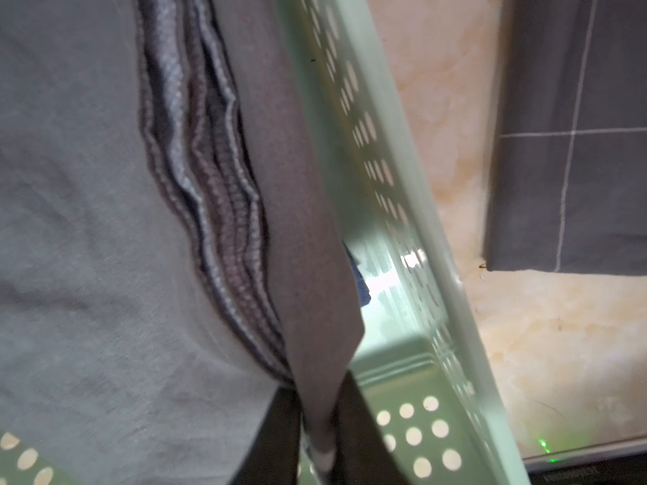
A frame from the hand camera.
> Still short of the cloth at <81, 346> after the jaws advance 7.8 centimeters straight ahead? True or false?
false
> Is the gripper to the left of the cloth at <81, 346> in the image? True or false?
false
